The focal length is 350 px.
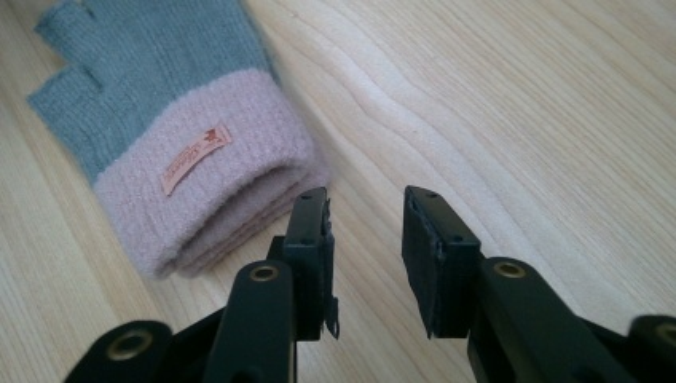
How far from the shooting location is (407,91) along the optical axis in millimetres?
170

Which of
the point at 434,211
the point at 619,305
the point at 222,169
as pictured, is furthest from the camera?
the point at 619,305

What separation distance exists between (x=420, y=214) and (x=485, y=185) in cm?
8.3

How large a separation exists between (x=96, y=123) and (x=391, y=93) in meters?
0.138

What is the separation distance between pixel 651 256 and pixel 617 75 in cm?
8.6

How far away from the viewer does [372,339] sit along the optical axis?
142 mm

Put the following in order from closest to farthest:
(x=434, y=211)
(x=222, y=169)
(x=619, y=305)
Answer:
(x=434, y=211), (x=222, y=169), (x=619, y=305)

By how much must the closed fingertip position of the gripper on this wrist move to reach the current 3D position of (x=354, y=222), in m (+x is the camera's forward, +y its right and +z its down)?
(0.042, -0.001, 0.007)

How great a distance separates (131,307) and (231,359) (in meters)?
0.129

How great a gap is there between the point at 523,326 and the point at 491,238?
10.2cm

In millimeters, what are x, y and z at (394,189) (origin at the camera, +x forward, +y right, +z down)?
(158, 26, -1)

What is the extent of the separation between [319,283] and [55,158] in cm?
17.2

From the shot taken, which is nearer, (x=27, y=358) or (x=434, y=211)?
(x=434, y=211)

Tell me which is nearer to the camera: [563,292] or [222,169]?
[222,169]

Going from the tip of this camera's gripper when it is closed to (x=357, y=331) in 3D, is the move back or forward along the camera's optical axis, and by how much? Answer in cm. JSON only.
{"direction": "forward", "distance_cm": 3.1}

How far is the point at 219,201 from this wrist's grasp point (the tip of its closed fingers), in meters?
0.050

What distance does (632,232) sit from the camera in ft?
0.484

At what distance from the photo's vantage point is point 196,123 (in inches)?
5.07

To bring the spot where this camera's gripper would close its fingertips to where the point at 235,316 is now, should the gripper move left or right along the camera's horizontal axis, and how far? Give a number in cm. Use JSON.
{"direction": "left", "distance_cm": 2.6}

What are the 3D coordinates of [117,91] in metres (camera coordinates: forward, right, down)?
(0.163, -0.104, -0.047)

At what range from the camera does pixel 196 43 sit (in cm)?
17.2

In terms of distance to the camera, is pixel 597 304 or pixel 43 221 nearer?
pixel 597 304

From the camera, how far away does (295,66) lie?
17.7 centimetres

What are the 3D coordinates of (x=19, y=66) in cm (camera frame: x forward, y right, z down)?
(18.8, -17.3, -6.8)

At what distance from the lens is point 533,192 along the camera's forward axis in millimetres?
154

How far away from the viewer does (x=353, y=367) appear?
0.139 metres

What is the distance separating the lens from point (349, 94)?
0.561ft
